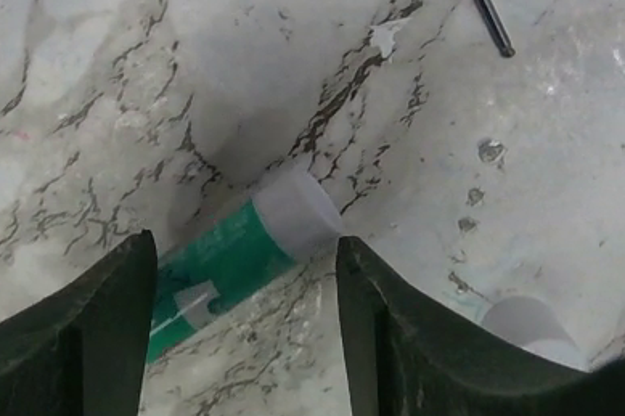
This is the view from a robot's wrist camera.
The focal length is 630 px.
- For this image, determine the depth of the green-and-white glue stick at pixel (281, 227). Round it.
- 6 in.
